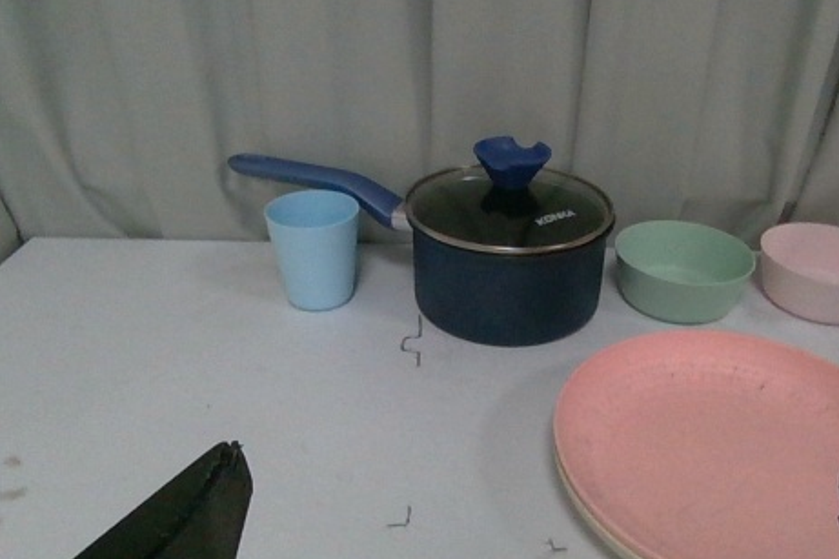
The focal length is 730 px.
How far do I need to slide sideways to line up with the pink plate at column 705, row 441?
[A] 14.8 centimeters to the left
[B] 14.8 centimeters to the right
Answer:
B
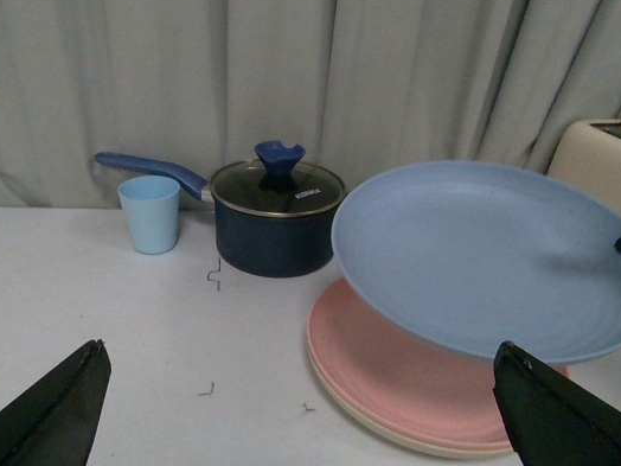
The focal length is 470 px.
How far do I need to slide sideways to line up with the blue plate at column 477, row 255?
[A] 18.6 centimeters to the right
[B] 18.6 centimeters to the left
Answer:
A
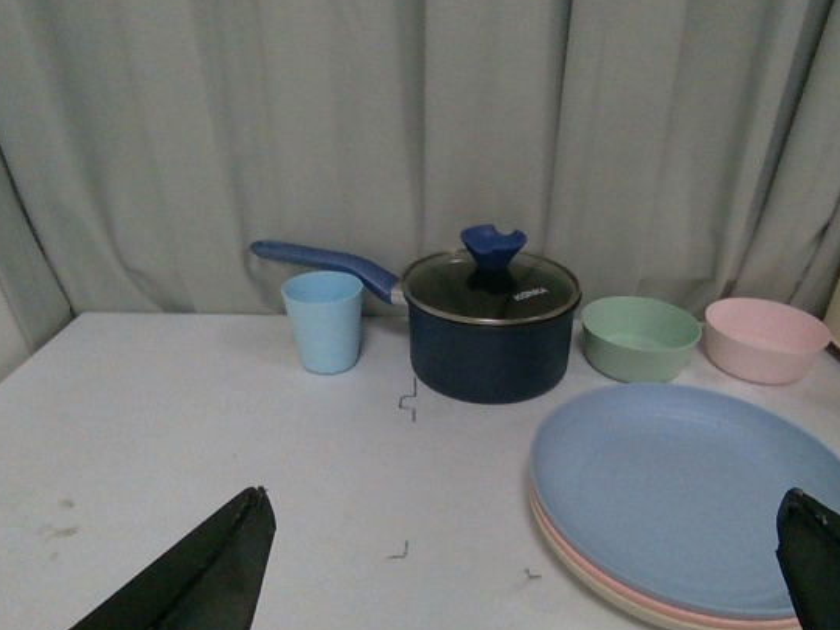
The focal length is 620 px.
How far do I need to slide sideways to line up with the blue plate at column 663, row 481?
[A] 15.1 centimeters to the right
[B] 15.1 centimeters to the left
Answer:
A
